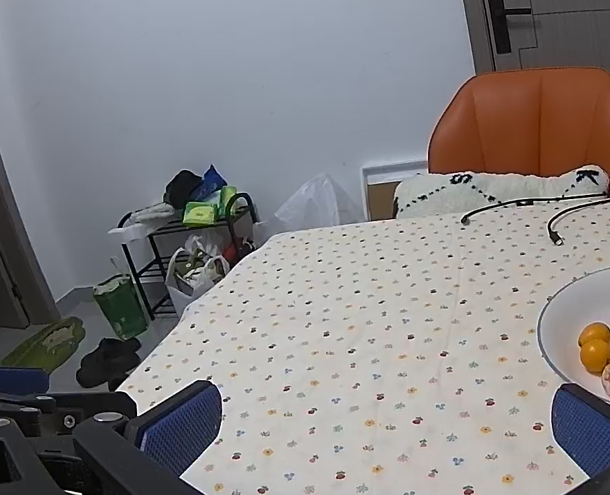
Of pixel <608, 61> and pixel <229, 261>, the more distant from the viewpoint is pixel <229, 261>.
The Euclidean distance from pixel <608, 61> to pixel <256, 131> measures one hundred forty-two centimetres.
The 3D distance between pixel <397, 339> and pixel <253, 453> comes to eighteen centimetres.
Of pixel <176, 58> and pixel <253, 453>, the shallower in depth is pixel <253, 453>.
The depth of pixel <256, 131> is two hundred thirteen centimetres.
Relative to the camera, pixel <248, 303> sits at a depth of sixty-three centimetres.
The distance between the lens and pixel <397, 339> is forty-seven centimetres.
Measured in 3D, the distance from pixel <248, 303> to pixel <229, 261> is one hundred fifty-three centimetres.
